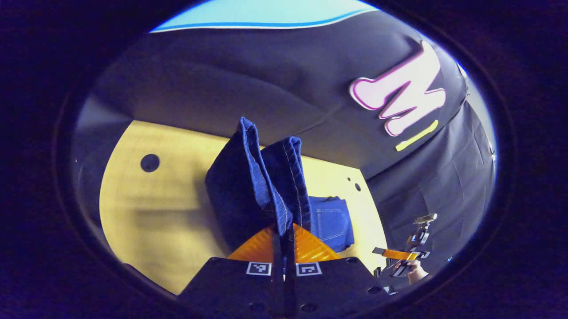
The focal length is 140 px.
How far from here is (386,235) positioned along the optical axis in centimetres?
68.3

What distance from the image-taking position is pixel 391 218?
72.8cm

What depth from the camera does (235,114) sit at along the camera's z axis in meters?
0.24
